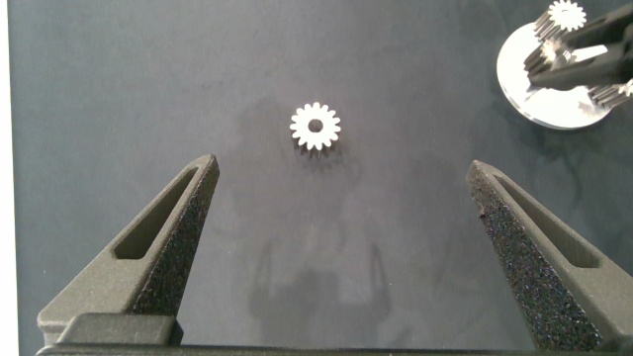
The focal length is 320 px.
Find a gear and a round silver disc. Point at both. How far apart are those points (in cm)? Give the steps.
Gear: at (315, 128), depth ≈ 33.5 cm
Round silver disc: at (564, 110), depth ≈ 35.9 cm
Offset across the image ≈ 28.3 cm
Depth offset = 35.9 − 33.5 = 2.4 cm
Total distance = √(offset across the image² + depth offset²) = √(28.3² + 2.4²) = 28.4 cm
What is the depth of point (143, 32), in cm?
37.6
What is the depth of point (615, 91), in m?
0.342
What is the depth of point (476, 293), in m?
0.315
